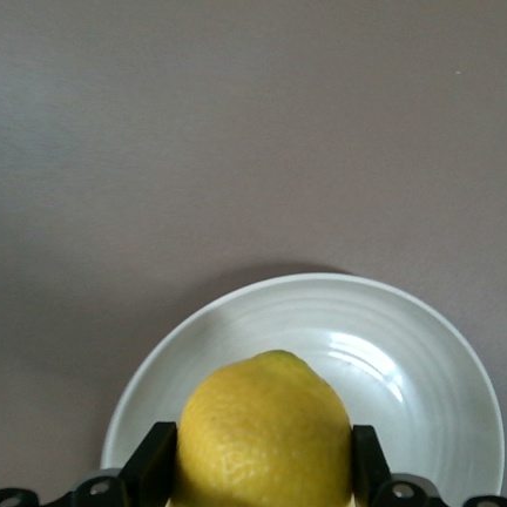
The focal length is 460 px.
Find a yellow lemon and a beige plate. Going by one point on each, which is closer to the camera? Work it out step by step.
Yellow lemon: pixel (263, 452), depth ~ 13.3 cm
Beige plate: pixel (417, 376), depth ~ 23.8 cm
Depths: 13.3 < 23.8
Closer to the camera: yellow lemon
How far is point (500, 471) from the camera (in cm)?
24.0
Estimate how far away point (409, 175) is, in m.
0.240
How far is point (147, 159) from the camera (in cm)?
21.9
